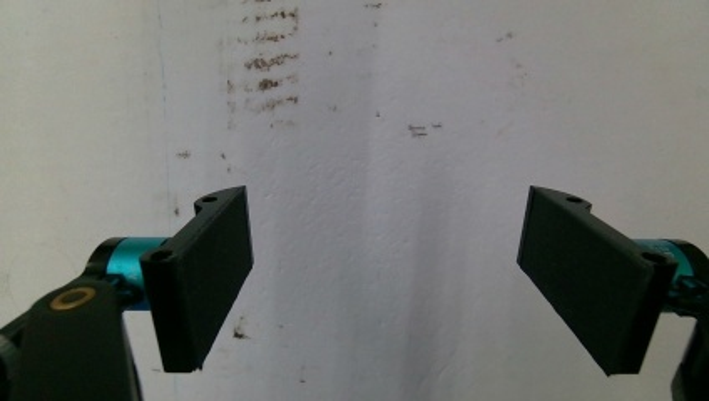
The point at <151, 99>: more than 8.7 cm from the lens or not? Reply YES or NO. YES
What is the depth value of the point at <377, 116>? [cm] roughly 17.9 cm
Give me the range from the camera to the point at <158, 199>. [cm] roughly 20.1 cm
Give the depth of the point at <422, 264> relative to the camera. [cm] roughly 18.0 cm
Give me the direct distance from the point at <422, 264> to the point at <168, 92>. [cm] roughly 16.3 cm
Check whether the distance from the camera to the point at <540, 304> exceeds 9.5 cm. Reply YES or NO. YES
what depth is the point at <168, 92> at
[cm] roughly 19.6 cm
